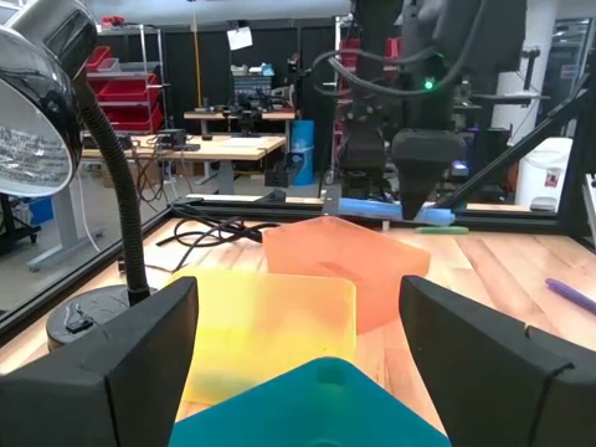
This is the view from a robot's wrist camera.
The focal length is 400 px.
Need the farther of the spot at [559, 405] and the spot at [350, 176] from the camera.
spot at [350, 176]

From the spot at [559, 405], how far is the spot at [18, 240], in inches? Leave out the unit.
136.7

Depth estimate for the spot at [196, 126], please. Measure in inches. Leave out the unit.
186.5

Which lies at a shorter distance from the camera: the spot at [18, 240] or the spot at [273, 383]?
spot at [273, 383]

